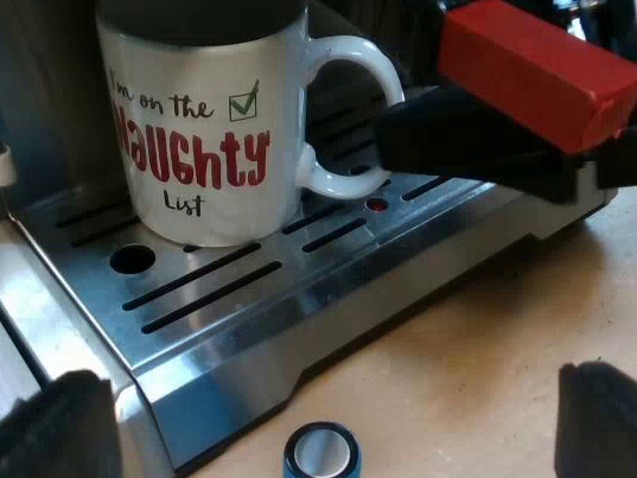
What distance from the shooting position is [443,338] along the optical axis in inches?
14.00

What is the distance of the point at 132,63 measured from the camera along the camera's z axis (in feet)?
0.878

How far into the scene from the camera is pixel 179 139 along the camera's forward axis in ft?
0.922

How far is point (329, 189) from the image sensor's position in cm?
32.9

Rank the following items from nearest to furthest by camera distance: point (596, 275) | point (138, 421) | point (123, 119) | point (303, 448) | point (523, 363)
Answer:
point (303, 448) → point (138, 421) → point (123, 119) → point (523, 363) → point (596, 275)

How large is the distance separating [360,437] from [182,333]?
9.3 cm

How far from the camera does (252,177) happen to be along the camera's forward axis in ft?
0.977

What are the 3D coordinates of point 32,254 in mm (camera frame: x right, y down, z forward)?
(-124, 7, 314)

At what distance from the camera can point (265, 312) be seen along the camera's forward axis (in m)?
0.292

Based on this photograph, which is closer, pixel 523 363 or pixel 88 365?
pixel 88 365

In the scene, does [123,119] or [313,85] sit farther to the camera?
[313,85]

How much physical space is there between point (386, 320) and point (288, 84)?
0.137 m

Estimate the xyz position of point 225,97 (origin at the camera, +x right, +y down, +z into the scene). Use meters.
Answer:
(-0.034, -0.053, 0.270)

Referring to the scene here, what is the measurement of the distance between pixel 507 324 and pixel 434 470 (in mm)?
96

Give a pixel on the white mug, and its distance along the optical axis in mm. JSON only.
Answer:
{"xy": [203, 112], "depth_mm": 273}

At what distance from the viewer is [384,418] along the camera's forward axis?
319mm

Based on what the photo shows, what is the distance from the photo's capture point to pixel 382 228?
1.088ft

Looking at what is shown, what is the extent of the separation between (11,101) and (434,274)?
201 millimetres
